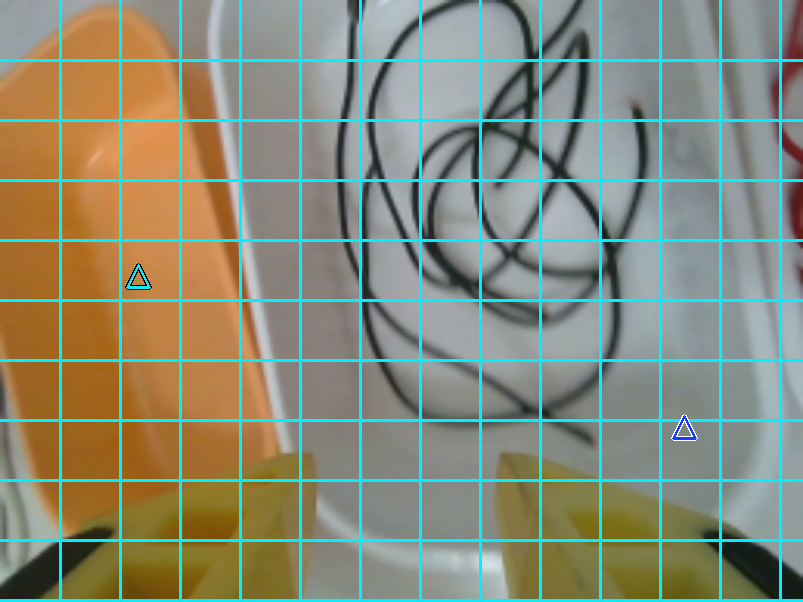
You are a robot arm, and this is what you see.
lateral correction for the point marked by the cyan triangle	left
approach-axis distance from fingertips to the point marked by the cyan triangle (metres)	0.205
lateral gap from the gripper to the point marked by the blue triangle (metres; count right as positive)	+0.104
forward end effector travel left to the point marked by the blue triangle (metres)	0.073
